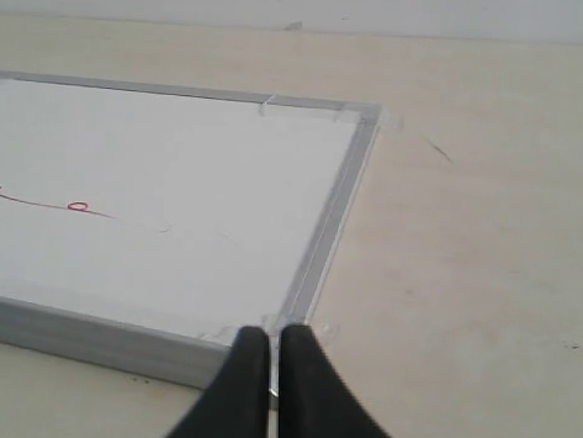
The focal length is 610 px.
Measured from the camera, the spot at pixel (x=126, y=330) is 32.0 cm away.
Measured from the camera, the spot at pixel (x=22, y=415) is 31.2 cm away.
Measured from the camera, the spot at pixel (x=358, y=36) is 66.8 cm away.
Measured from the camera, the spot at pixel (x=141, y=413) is 30.8 cm away.
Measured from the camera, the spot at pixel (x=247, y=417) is 8.3 cm away.
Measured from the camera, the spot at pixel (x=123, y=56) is 66.2 cm away.
